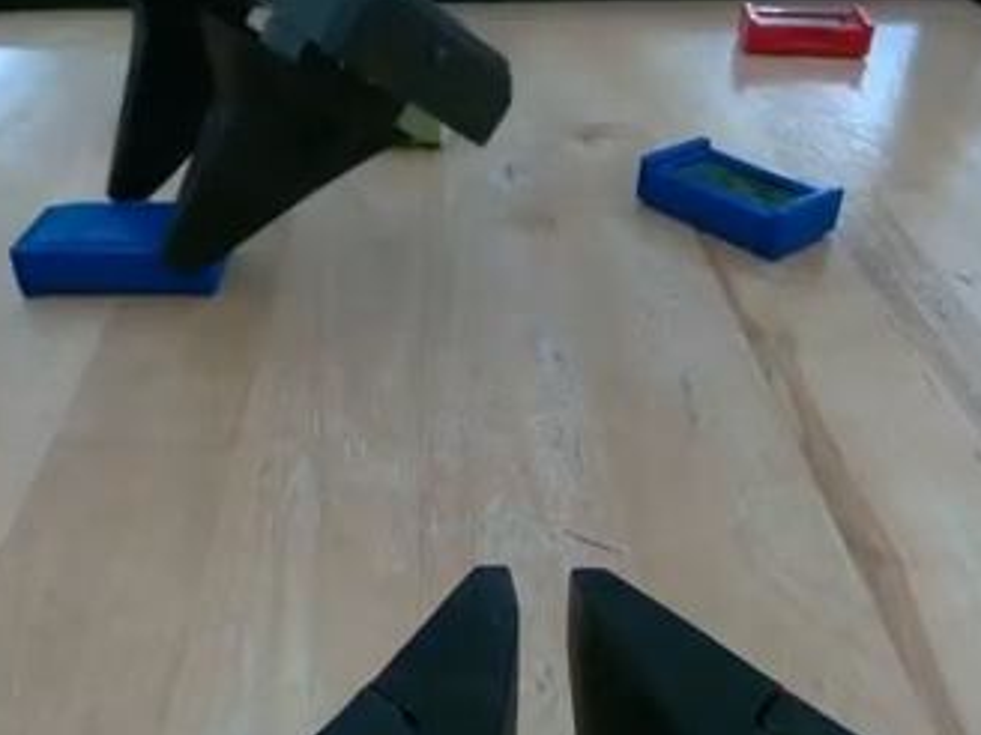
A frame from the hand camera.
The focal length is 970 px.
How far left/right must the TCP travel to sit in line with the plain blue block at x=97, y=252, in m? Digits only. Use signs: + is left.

+0.117

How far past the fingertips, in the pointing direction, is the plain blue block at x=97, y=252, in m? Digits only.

0.196

